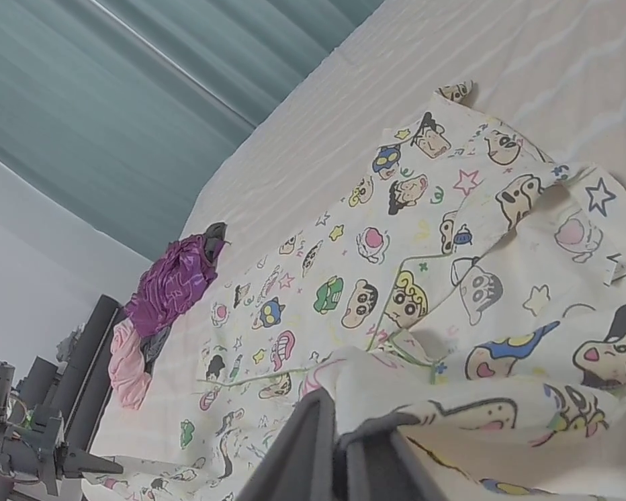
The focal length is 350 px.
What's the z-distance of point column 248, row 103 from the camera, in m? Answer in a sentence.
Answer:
Relative to the camera, point column 248, row 103 sits at a depth of 1.691 m.
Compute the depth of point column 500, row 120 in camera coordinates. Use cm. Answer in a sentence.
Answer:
From the viewpoint of this photo, point column 500, row 120 is 30.3 cm away.
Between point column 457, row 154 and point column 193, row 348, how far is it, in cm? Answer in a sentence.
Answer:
The segment joining point column 193, row 348 and point column 457, row 154 has a length of 59.2 cm.
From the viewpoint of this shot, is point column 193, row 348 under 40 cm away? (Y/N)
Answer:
N
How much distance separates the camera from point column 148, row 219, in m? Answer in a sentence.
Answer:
Looking through the camera, point column 148, row 219 is about 2.386 m away.
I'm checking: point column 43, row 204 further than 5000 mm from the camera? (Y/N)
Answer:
N
